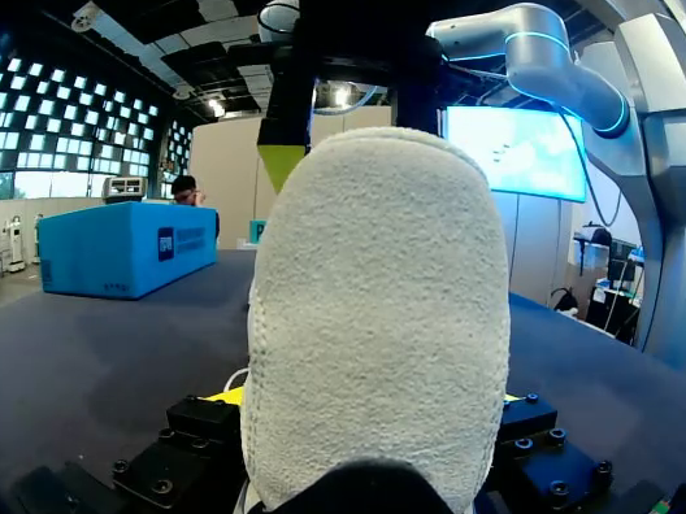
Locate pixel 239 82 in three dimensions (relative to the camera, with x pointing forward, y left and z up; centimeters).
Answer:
(443.4, 212.4, 353.5)

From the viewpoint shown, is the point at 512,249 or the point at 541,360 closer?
the point at 541,360

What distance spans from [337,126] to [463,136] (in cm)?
103.5

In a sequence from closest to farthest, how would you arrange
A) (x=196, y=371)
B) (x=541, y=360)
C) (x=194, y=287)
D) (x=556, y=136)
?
(x=196, y=371) < (x=541, y=360) < (x=194, y=287) < (x=556, y=136)

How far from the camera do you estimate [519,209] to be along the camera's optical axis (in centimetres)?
214.1

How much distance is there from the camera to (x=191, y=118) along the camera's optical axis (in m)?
4.84

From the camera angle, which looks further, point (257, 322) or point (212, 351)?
point (212, 351)

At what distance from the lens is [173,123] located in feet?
15.17

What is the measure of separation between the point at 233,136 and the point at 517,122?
2432mm

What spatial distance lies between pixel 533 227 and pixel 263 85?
5237 mm

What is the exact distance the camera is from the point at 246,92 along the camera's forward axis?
15.642ft

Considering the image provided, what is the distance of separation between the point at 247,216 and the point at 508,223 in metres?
2.40

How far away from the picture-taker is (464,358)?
4.8 cm

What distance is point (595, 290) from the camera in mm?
1623

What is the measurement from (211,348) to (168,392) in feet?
0.24

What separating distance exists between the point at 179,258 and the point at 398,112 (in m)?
0.49

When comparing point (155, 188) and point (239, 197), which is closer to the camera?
point (239, 197)

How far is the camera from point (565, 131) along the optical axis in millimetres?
1297

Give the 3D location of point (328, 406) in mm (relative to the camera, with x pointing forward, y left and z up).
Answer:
(47, 3, -28)

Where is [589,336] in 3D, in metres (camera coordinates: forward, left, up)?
(0.230, -0.309, -0.094)

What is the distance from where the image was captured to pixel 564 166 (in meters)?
1.35

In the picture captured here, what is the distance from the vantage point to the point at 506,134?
1554 millimetres

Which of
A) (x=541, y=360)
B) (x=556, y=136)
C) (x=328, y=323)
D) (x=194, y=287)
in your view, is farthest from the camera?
(x=556, y=136)
